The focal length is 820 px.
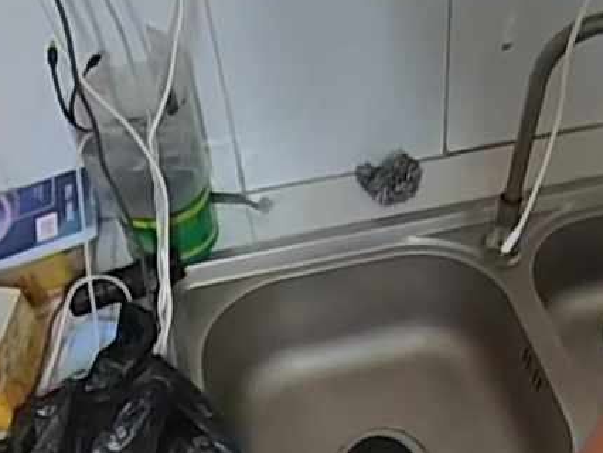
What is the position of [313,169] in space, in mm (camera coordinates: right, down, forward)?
(23, -97, 1425)

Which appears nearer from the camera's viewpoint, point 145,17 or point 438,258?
point 145,17

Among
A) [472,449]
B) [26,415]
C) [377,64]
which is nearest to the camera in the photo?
[26,415]

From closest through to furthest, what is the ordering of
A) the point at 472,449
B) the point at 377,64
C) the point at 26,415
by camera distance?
1. the point at 26,415
2. the point at 472,449
3. the point at 377,64

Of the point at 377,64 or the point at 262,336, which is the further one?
the point at 377,64

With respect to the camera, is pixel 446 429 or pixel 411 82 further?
pixel 411 82

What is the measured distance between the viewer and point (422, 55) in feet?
3.850

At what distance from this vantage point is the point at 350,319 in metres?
0.929

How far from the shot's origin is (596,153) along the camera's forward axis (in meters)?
1.001

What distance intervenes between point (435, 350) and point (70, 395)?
415 mm

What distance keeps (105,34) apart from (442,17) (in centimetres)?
48.9

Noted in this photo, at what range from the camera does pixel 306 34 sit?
42.97 inches

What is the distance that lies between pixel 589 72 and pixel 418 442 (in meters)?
0.449

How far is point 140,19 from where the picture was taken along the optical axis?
30.76 inches

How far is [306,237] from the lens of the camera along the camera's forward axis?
91.5 centimetres

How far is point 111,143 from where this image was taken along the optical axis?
0.749 meters

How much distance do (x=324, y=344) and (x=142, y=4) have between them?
16.52 inches

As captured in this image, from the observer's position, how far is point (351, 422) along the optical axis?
94.8 cm

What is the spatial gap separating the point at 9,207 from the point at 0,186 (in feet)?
0.157

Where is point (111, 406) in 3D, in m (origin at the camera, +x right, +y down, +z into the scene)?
(-0.166, 0.160, 0.734)

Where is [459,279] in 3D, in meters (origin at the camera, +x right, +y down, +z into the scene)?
(0.172, 0.058, 0.881)

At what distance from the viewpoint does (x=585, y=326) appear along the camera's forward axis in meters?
0.967

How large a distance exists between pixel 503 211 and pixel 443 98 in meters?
0.473
